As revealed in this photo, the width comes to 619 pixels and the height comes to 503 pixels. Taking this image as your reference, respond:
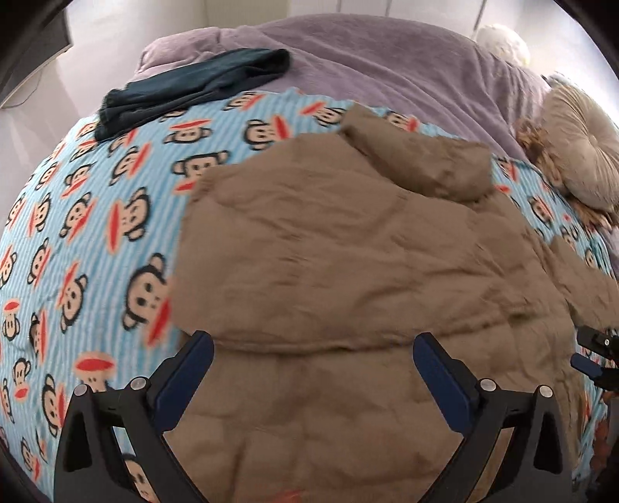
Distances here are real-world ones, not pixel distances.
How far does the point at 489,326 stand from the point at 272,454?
0.223 m

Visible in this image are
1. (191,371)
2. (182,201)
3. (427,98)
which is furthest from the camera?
(427,98)

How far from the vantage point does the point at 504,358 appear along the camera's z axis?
16.7 centimetres

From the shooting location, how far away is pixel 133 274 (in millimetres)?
193

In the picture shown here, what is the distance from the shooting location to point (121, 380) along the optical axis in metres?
0.151

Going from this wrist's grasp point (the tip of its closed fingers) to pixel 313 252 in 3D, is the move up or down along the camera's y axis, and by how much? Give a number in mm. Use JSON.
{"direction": "up", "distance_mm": 44}

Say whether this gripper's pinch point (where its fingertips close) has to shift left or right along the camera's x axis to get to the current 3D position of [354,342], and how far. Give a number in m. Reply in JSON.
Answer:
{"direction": "right", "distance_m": 0.031}

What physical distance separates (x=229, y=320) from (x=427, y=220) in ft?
0.653

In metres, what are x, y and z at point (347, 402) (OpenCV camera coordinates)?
(0.026, 0.099, 0.149)

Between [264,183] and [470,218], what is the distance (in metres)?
0.233

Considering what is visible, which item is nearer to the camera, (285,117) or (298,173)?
(298,173)

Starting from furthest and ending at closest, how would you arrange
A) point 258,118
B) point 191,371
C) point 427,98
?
point 427,98 > point 258,118 > point 191,371

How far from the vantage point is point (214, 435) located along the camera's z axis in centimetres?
12.7

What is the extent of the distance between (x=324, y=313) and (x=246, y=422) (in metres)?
0.097

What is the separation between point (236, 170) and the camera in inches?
8.21

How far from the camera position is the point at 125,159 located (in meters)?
0.262

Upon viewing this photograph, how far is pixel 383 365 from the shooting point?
0.165 metres

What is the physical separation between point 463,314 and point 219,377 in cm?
20.1

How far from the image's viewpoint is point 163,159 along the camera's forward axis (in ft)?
0.849

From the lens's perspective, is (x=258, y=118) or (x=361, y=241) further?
(x=258, y=118)

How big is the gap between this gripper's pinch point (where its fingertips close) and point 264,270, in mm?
56

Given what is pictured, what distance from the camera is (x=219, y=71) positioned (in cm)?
35.1

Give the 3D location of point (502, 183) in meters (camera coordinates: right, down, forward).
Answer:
(0.380, -0.161, 0.342)

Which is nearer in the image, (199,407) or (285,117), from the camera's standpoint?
(199,407)

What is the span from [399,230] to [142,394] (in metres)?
0.214

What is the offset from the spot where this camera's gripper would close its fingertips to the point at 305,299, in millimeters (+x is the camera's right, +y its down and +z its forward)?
(-3, -11, 32)

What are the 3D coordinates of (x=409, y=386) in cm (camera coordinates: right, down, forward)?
(7.6, 9.4, 15.6)
